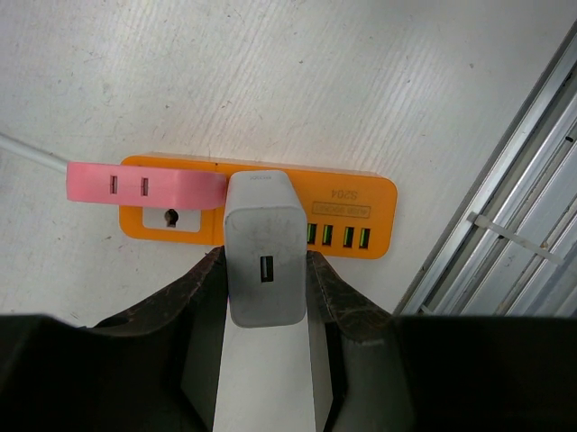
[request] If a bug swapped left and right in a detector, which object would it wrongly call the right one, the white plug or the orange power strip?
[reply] the white plug
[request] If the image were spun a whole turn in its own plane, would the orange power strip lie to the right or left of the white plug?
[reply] right
